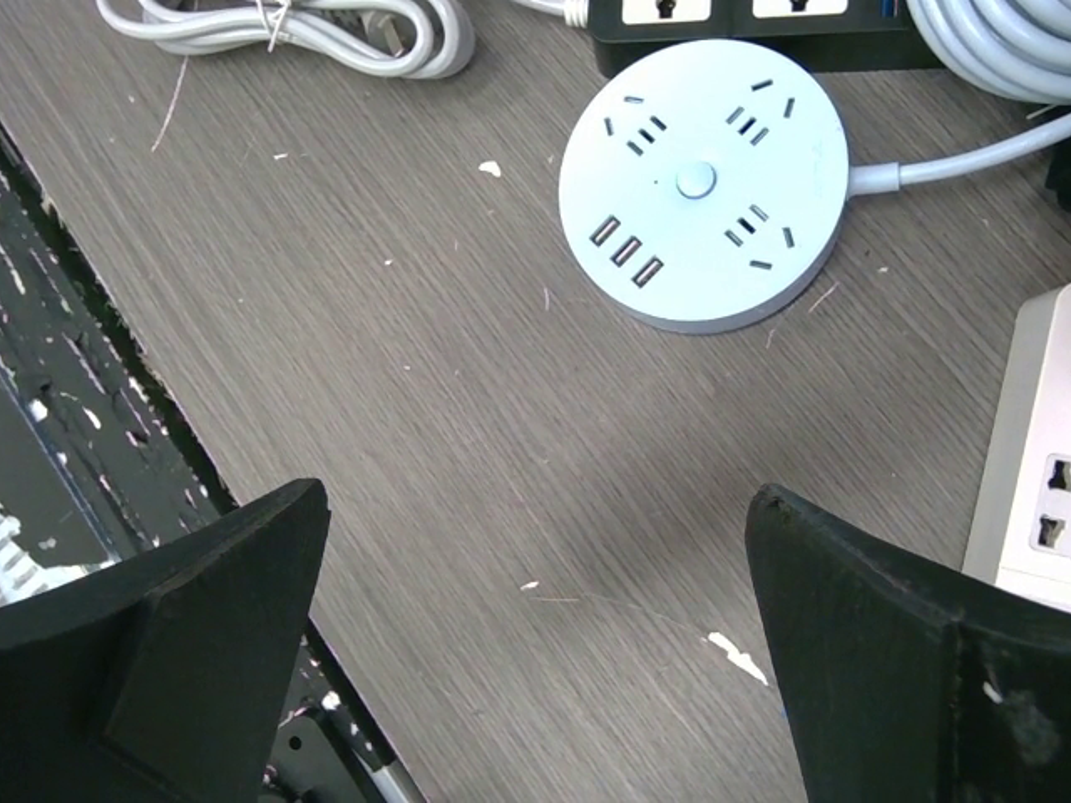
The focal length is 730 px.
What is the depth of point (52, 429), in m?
0.365
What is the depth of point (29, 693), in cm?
6.5
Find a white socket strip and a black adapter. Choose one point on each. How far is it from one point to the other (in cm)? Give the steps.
White socket strip: at (703, 176), depth ≈ 26.9 cm
Black adapter: at (837, 34), depth ≈ 26.5 cm
Gap in the image plane ≈ 7.1 cm
Depth gap = 26.9 - 26.5 = 0.4 cm
Distance = sqrt(gap in the image plane^2 + depth gap^2) = sqrt(7.1^2 + 0.4^2) = 7.1 cm
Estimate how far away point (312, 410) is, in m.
0.337
